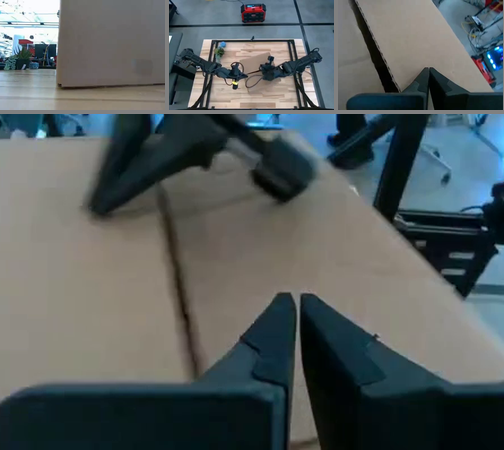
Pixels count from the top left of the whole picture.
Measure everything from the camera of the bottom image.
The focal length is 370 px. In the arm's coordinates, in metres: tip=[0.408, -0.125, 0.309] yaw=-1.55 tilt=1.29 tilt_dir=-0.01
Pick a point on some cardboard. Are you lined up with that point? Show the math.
Cardboard: at (38, 270)
Going straight down, the gripper lands at: (276, 426)
Offset right in the picture ≈ -0.126 m
Offset up in the picture ≈ 0.071 m
Picture right, in the arm's axes = (cos(yaw), sin(yaw)) = (cos(-1.55), sin(-1.55)) = (0.021, -1.000)
Picture up, in the arm's axes = (-sin(yaw), cos(yaw)) = (1.000, 0.021)
Move = offset right · picture right + offset up · picture up = -0.126 · (0.021, -1.000) + 0.071 · (1.000, 0.021) = (0.068, 0.127) m
Goal = tip + move = (0.408, -0.125) + (0.068, 0.127) = (0.476, 0.002) m
Distance to move = √(0.068² + 0.127²) = 0.144 m
Lined up (within 0.02 m)? 0.144 ≥ 0.02, so no
